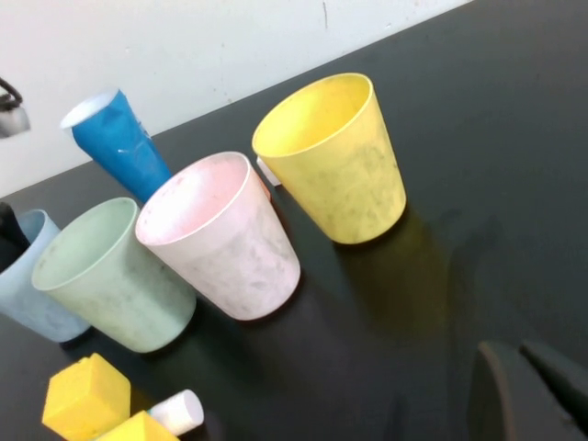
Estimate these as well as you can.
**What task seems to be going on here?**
Possibly sorting or arranging cups

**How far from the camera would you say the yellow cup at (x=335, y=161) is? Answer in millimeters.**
286

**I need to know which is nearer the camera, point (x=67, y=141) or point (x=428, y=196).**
point (x=428, y=196)

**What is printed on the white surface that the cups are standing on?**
The surface is black, not white.

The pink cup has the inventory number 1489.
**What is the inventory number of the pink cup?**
The pink cup's inventory number is 1489.

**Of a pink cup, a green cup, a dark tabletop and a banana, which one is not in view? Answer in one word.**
Banana

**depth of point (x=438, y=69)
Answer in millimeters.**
439

